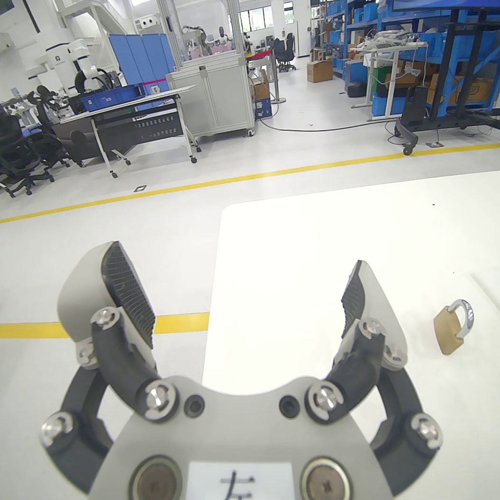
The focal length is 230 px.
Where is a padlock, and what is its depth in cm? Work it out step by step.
Position in the image: (452, 328)
Opposite edges: (440, 312), (464, 337)
Span in pixels = sqrt((464 - 440)**2 + (337 - 312)**2) = 35 px
True span ~ 3.6 cm
Distance = focal length * true span / span in pixels = 230 * 3.6 / 35 = 23.7 cm
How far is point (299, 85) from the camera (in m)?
4.834
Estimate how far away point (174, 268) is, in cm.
150.6
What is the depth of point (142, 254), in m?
1.674
